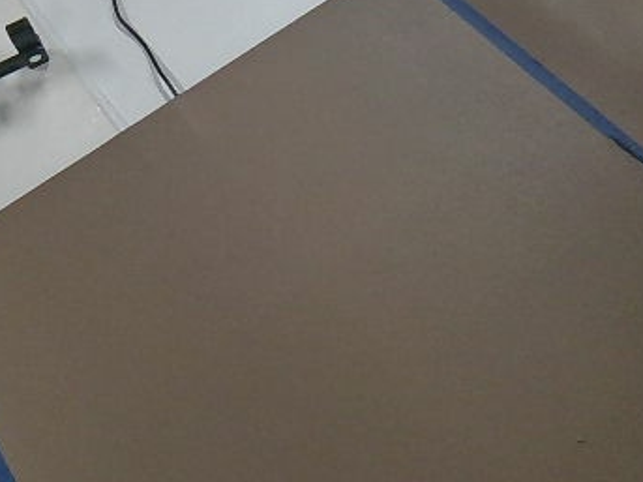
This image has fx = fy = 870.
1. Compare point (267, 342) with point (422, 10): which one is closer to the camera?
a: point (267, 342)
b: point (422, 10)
a: point (267, 342)
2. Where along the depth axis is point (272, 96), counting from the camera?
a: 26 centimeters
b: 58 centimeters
b: 58 centimeters
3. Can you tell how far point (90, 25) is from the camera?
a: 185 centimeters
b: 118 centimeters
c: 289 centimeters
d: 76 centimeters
d: 76 centimeters
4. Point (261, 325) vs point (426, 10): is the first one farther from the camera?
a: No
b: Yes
a: No
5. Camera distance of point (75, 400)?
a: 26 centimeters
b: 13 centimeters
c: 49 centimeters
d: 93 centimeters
c: 49 centimeters
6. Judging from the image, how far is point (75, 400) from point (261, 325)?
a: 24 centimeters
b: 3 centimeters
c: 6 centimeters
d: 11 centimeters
d: 11 centimeters
